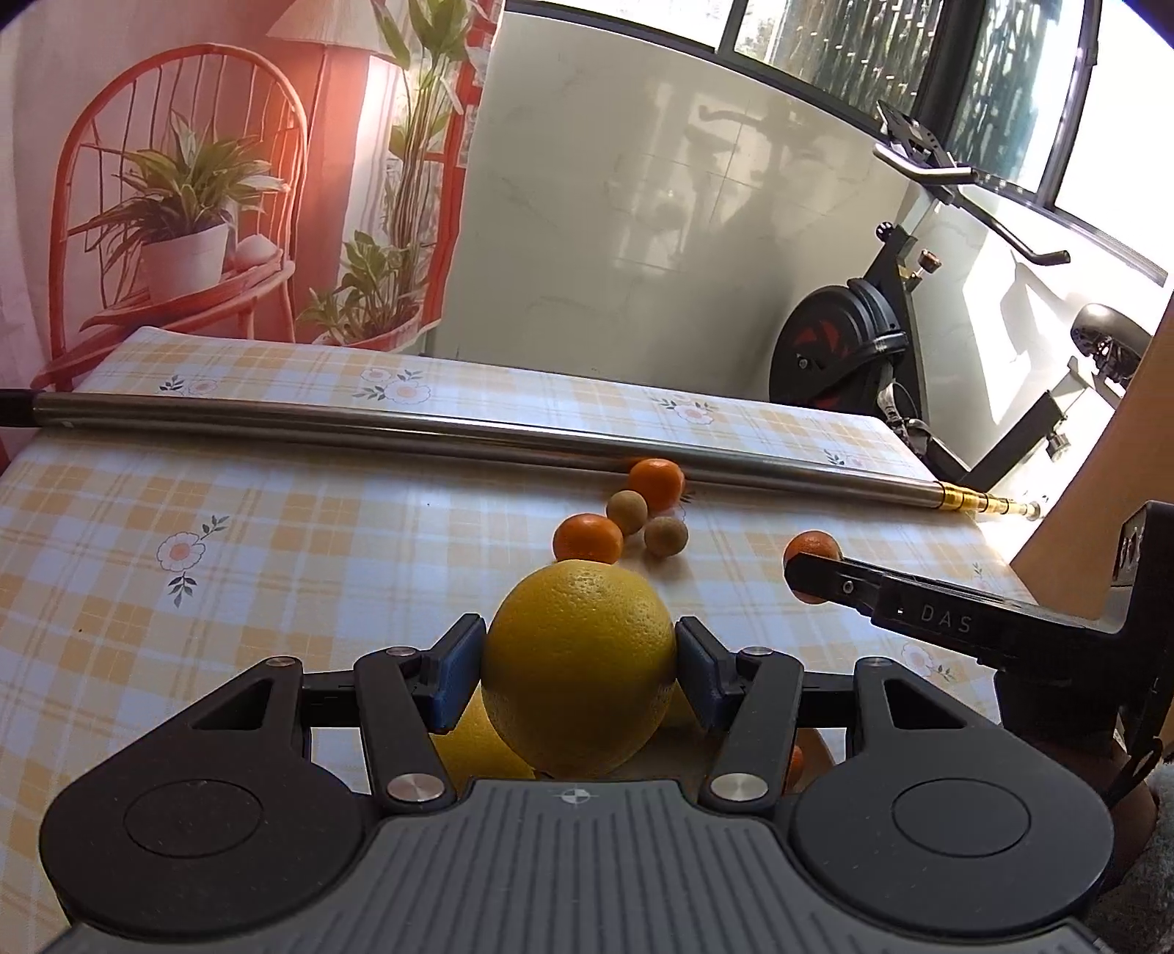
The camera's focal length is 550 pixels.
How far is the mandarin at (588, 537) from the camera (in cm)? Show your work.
Physical span ≈ 4.1 cm
Edge pixels: (553, 535), (624, 540)
Apparent span = sqrt((624 - 553)^2 + (540 - 535)^2) = 71 px
Depth = focal length * physical span / apparent span = 550 * 4.1 / 71 = 31.8 cm
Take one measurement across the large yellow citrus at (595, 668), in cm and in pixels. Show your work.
Physical span ≈ 4.6 cm
Edge pixels: (482, 668), (675, 668)
Apparent span = 675 - 482 = 193 px
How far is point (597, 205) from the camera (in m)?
1.266
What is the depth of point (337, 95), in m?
0.599
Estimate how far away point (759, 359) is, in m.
1.631
